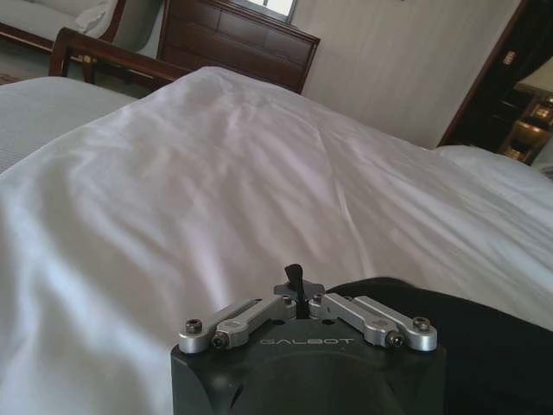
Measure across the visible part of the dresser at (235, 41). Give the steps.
Actual span ≈ 115.4 cm
Opposite edges: (162, 25), (313, 58)
Span in the image = √((313 − 162)² + (58 − 25)²) = 155 px
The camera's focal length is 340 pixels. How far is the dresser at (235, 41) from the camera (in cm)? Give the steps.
Distance = focal length × actual span / span in the image = 340 × 115.4 / 155 = 253.1 cm
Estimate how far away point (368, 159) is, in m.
0.815
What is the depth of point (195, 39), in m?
2.550
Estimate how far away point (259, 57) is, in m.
2.618
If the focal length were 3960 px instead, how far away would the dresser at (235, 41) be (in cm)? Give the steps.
Distance = focal length × actual span / span in the image = 3960 × 115.4 / 155 = 2948.3 cm
